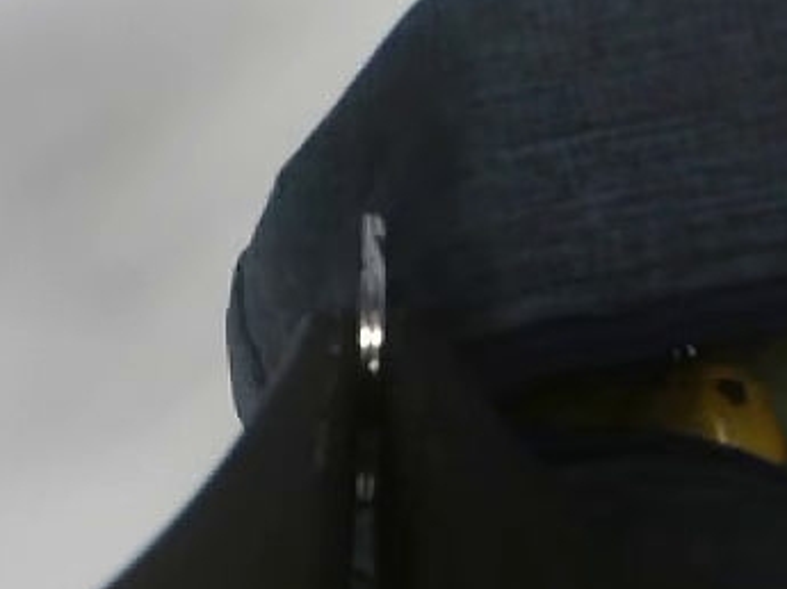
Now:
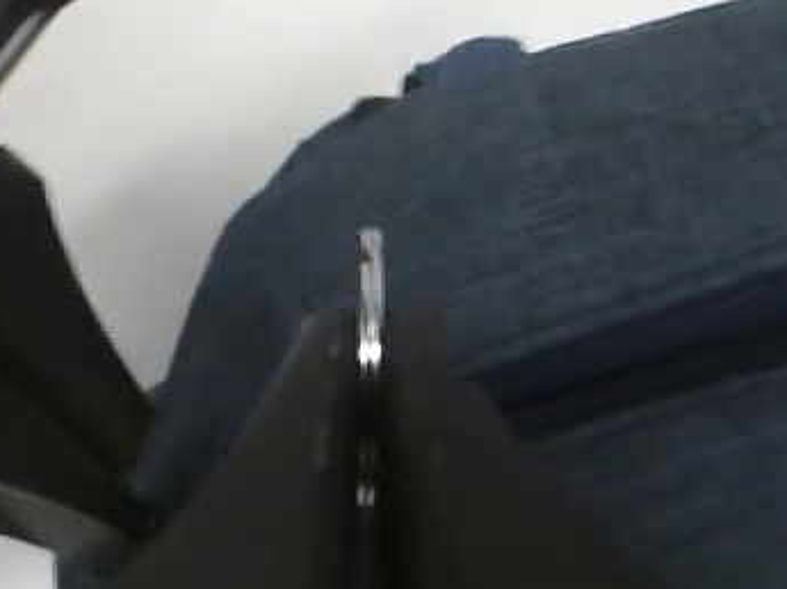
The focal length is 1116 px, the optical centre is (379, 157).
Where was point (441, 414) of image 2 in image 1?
on the gripper
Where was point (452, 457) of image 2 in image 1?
on the gripper
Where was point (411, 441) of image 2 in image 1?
on the gripper
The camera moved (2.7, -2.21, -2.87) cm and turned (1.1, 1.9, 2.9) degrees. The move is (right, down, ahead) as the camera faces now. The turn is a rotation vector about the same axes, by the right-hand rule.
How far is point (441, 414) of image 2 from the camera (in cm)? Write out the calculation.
In image 1: it moves with the camera, so can't triangulate
Estimated depth ≈ 9.4 cm
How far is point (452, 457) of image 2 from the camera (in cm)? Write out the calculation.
In image 1: it moves with the camera, so can't triangulate
Estimated depth ≈ 8.8 cm
